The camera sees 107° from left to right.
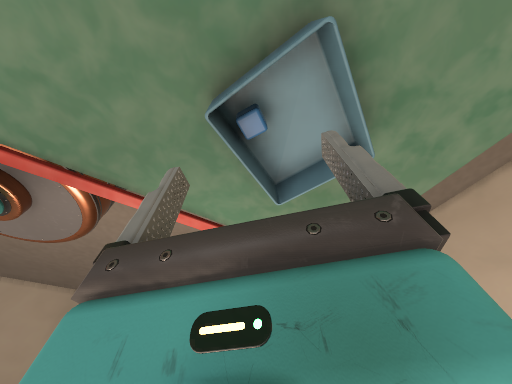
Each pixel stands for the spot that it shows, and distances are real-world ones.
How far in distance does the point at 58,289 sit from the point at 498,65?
320.1cm

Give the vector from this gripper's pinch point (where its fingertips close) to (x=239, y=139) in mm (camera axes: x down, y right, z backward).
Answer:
(-57, -21, -146)

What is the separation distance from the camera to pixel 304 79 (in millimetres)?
253

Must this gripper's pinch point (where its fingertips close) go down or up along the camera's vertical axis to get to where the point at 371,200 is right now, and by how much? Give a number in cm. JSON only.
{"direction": "down", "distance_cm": 2.7}

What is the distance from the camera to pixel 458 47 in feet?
0.791

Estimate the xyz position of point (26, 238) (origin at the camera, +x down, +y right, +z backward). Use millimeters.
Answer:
(215, -1063, -882)

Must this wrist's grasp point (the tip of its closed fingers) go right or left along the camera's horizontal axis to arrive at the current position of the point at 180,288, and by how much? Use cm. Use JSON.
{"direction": "left", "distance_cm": 1.7}

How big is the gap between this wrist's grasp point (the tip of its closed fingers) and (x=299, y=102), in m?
0.171

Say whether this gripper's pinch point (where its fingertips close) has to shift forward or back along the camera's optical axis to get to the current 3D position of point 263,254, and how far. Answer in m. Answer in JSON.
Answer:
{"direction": "back", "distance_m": 0.094}

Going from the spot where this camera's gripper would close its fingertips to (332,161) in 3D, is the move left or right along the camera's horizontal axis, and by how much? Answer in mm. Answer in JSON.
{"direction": "right", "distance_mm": 54}

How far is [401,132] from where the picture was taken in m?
0.309

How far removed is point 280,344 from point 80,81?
14.08 inches

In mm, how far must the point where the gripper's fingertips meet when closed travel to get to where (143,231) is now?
87

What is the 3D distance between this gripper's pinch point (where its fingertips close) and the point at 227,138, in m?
0.114

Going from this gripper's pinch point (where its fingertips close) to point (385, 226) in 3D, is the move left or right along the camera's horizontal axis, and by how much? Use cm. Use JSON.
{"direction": "right", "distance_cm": 4.2}

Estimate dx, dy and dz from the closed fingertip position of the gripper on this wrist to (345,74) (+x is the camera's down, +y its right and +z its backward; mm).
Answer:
(-104, 102, -57)

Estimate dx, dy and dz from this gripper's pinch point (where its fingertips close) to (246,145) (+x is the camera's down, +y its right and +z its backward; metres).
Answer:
(-0.050, -0.011, -0.156)

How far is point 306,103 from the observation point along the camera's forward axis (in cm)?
27.1

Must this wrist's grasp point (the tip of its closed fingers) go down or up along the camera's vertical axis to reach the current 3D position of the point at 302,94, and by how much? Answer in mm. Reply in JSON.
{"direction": "up", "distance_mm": 111}

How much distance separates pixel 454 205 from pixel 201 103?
6.365ft
